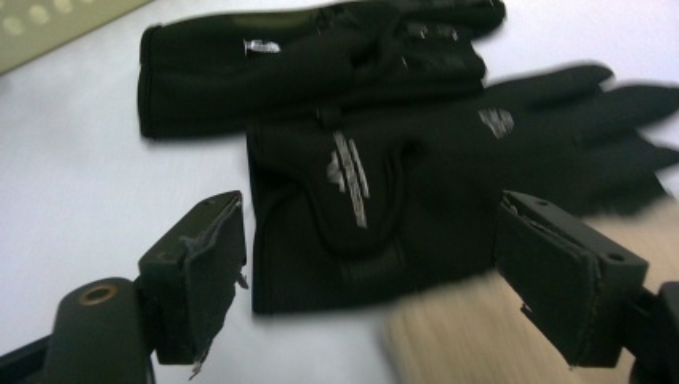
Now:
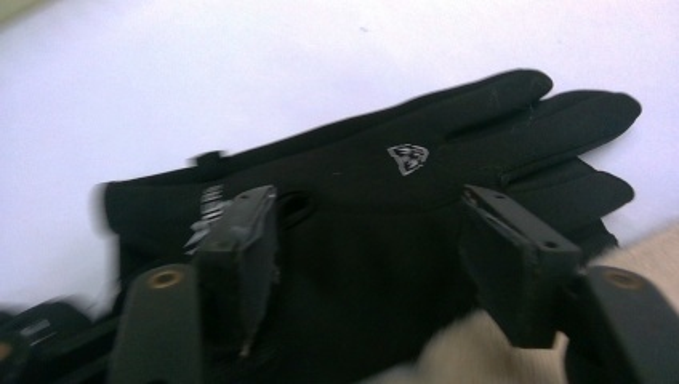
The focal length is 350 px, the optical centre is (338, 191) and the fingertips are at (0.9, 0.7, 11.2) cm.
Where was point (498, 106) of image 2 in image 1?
[568, 91]
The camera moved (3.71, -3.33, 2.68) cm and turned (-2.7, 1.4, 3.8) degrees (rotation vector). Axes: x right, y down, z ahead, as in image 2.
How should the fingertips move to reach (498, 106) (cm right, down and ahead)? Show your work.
Match in image 1: (568, 91)
Lens distortion: small
With the camera's turn undone = (568, 91) rotated by (2.7, -1.4, -3.8) degrees = (552, 60)
Parallax in x = 552 - 498 = 54 px
Pixels from centre = 552 - 338 = 214 px
Depth = (focal length * move right - pixels from centre * move ahead) / parallax = (350 * 3.71 - 214 * 2.68) / 54 = (1298.5 - 573.52) / 54 = 724.98 / 54 = 13.4 cm
Right of the camera = (x - centre x) * depth / focal length = (498 - 338) * 13.4 / 350 = 6.1 cm
Down from the camera = (y - centre y) * depth / focal length = (106 - 191) * 13.4 / 350 = -3.3 cm
Offset = (right, down, depth) - fingertips = (6.1, -3.3, 13.4) - (0.9, 0.7, 11.2) = (5.2, -4.0, 2.2) cm
If I closed now, would that point be between the fingertips? no
